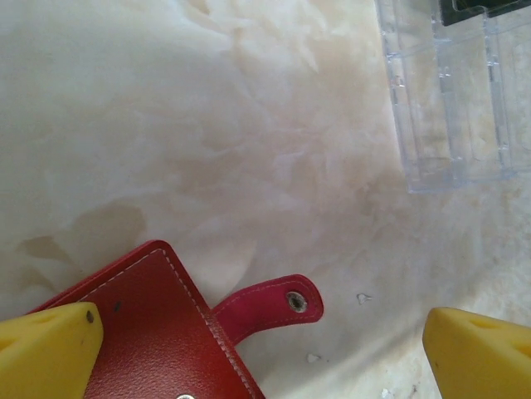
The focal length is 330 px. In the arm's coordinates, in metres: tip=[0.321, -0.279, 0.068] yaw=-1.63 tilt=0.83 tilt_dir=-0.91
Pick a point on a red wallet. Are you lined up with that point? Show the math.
Red wallet: pixel (168, 345)
Going straight down, the gripper lands at: (196, 296)
Gap right in the picture ≈ -0.011 m
Gap up in the picture ≈ -0.016 m
Picture right, in the arm's axes = (cos(yaw), sin(yaw)) = (cos(-1.63), sin(-1.63)) = (-0.059, -0.998)
Picture up, in the arm's axes = (-sin(yaw), cos(yaw)) = (0.998, -0.059)
Move = gap right * picture right + gap up * picture up = -0.011 * (-0.059, -0.998) + (-0.016) * (0.998, -0.059) = (-0.015, 0.012) m
Goal = tip + move = (0.321, -0.279) + (-0.015, 0.012) = (0.306, -0.267) m
Length of the move = sqrt((-0.015)^2 + 0.012^2) = 0.019 m
Lined up (within 0.02 m)? 0.019 < 0.02, so yes
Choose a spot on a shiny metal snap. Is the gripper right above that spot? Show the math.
Shiny metal snap: pixel (297, 302)
Going straight down, the gripper lands at: (196, 296)
Gap right in the picture ≈ 0.034 m
Gap up in the picture ≈ -0.003 m
Picture right, in the arm's axes = (cos(yaw), sin(yaw)) = (cos(-1.63), sin(-1.63)) = (-0.059, -0.998)
Picture up, in the arm's axes = (-sin(yaw), cos(yaw)) = (0.998, -0.059)
Move = gap right * picture right + gap up * picture up = 0.034 * (-0.059, -0.998) + (-0.003) * (0.998, -0.059) = (-0.005, -0.034) m
Goal = tip + move = (0.321, -0.279) + (-0.005, -0.034) = (0.316, -0.313) m
Length of the move = sqrt((-0.005)^2 + (-0.034)^2) = 0.034 m
Lined up (within 0.02 m)? 0.034 >= 0.02, so no
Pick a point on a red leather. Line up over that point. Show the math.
Red leather: pixel (259, 307)
Going straight down, the gripper lands at: (196, 296)
Gap right in the picture ≈ 0.027 m
Gap up in the picture ≈ -0.007 m
Picture right, in the arm's axes = (cos(yaw), sin(yaw)) = (cos(-1.63), sin(-1.63)) = (-0.059, -0.998)
Picture up, in the arm's axes = (-sin(yaw), cos(yaw)) = (0.998, -0.059)
Move = gap right * picture right + gap up * picture up = 0.027 * (-0.059, -0.998) + (-0.007) * (0.998, -0.059) = (-0.009, -0.027) m
Goal = tip + move = (0.321, -0.279) + (-0.009, -0.027) = (0.312, -0.306) m
Length of the move = sqrt((-0.009)^2 + (-0.027)^2) = 0.028 m
Lined up to begin with (within 0.02 m)? 0.028 >= 0.02, so no
